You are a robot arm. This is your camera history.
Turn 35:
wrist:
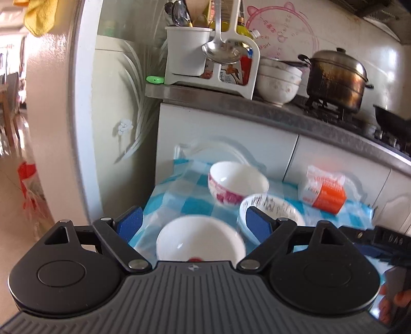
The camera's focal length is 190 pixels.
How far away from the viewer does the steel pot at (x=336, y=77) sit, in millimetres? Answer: The camera is separated from the steel pot at (x=336, y=77) by 478 millimeters.
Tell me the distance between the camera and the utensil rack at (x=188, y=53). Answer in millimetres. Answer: The estimated depth of the utensil rack at (x=188, y=53) from the camera is 396 millimeters.
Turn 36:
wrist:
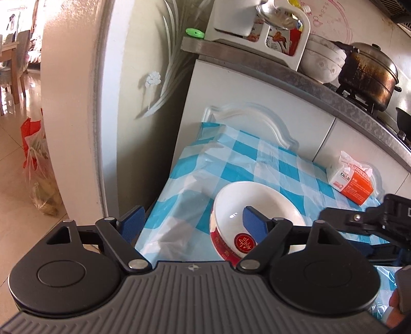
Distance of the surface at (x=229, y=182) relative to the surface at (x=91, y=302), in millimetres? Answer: Measured in 3D, the distance from the surface at (x=91, y=302) to the surface at (x=229, y=182) is 271 millimeters.
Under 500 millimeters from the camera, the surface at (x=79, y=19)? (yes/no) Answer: Yes.
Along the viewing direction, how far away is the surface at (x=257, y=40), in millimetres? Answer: The surface at (x=257, y=40) sits 360 millimeters from the camera.
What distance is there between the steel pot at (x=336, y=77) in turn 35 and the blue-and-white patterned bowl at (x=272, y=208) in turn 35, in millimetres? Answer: The direct distance between the steel pot at (x=336, y=77) in turn 35 and the blue-and-white patterned bowl at (x=272, y=208) in turn 35 works out to 533 millimeters.
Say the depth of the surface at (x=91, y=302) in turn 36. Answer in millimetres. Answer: The picture puts the surface at (x=91, y=302) in turn 36 at a depth of 37 millimeters.
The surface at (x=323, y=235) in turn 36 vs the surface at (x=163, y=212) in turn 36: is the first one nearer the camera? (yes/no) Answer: Yes.
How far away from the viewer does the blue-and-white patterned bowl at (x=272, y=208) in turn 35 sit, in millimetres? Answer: The distance from the camera to the blue-and-white patterned bowl at (x=272, y=208) in turn 35 is 327 millimeters.
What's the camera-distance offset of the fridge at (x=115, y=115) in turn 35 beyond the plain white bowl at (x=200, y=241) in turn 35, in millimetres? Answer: The depth of the fridge at (x=115, y=115) in turn 35 exceeds that of the plain white bowl at (x=200, y=241) in turn 35 by 227 millimeters.
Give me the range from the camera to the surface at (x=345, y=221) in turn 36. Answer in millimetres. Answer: The surface at (x=345, y=221) in turn 36 sits 109 millimeters from the camera.
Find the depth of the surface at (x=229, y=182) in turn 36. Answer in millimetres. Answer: The distance from the camera to the surface at (x=229, y=182) in turn 36 is 296 millimeters.
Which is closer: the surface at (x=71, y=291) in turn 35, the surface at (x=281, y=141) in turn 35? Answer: Looking at the surface at (x=71, y=291) in turn 35 and the surface at (x=281, y=141) in turn 35, what sits nearer the lens is the surface at (x=71, y=291) in turn 35.
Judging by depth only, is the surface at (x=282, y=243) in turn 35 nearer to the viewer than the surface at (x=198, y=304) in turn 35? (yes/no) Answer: No.
